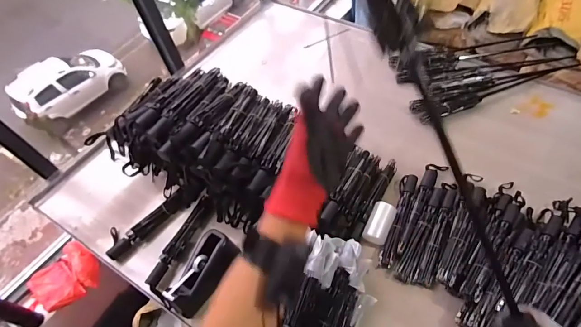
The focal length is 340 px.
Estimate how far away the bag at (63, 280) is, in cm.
131.2
